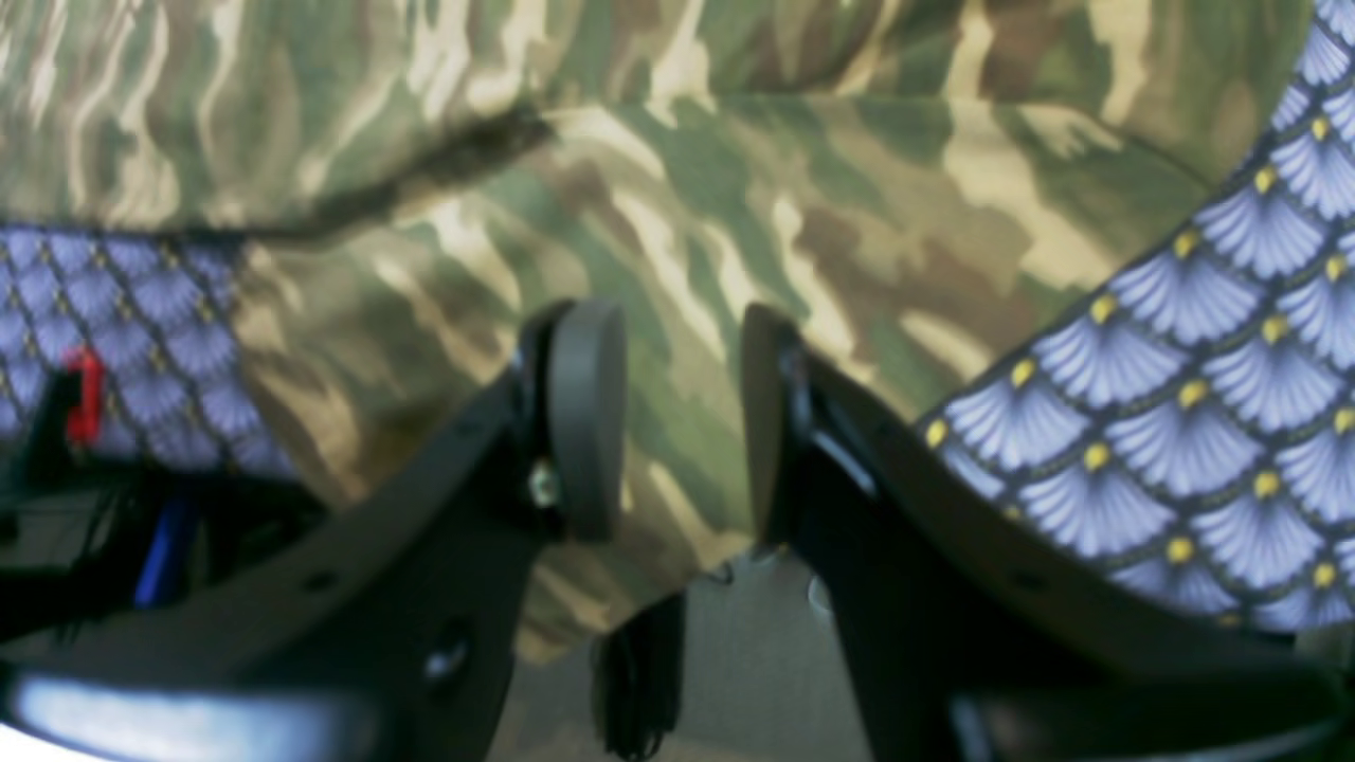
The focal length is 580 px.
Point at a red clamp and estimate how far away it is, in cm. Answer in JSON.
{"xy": [82, 363], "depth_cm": 24.2}
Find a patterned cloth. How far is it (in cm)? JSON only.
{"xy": [1150, 437], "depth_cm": 15.1}
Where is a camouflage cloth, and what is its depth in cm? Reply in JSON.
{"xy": [896, 167], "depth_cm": 16.5}
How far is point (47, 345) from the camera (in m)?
0.252
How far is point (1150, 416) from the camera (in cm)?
15.1
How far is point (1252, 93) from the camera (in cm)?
14.7
